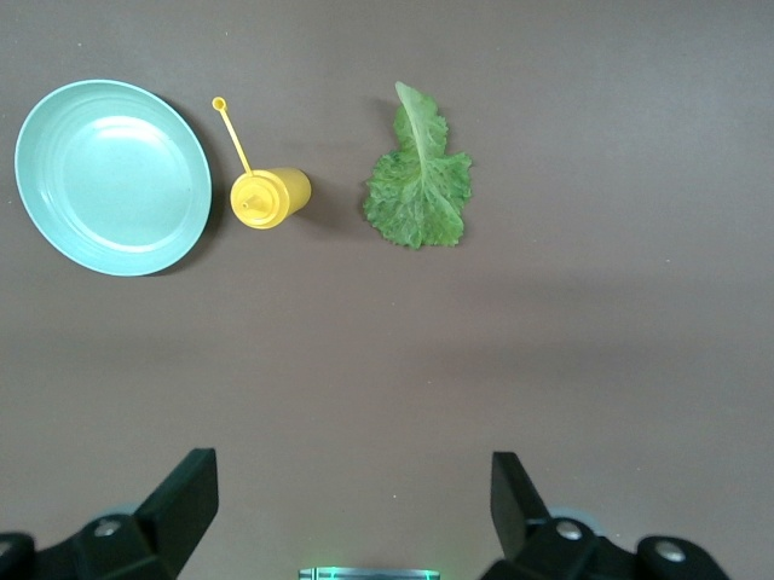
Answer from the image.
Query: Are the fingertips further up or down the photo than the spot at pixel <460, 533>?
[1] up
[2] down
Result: 1
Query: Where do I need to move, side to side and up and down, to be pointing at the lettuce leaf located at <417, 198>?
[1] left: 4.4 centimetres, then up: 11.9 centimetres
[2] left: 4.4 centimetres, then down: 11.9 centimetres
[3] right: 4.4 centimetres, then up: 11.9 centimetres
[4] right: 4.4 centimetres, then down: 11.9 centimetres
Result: 3
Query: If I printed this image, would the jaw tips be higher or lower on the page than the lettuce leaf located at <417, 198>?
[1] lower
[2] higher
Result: 1
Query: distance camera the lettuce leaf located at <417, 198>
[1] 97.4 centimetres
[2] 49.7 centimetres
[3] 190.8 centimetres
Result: 2
